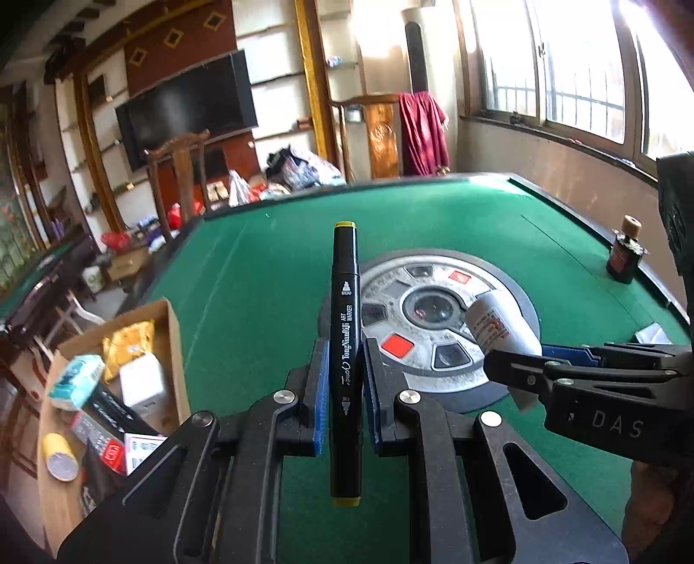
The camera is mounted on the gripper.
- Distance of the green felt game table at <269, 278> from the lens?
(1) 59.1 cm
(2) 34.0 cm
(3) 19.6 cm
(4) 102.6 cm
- (2) 34.0 cm
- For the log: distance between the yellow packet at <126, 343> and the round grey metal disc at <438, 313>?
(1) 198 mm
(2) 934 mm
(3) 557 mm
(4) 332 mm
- (4) 332 mm
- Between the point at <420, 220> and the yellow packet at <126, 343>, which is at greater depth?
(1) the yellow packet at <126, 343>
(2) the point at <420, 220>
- (2) the point at <420, 220>
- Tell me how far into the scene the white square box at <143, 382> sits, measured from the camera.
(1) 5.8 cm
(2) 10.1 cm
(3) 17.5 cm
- (3) 17.5 cm
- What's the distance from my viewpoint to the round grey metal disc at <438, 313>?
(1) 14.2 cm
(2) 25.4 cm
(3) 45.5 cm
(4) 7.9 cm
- (2) 25.4 cm
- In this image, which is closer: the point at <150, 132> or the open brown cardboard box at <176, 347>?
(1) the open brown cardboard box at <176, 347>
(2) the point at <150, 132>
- (1) the open brown cardboard box at <176, 347>
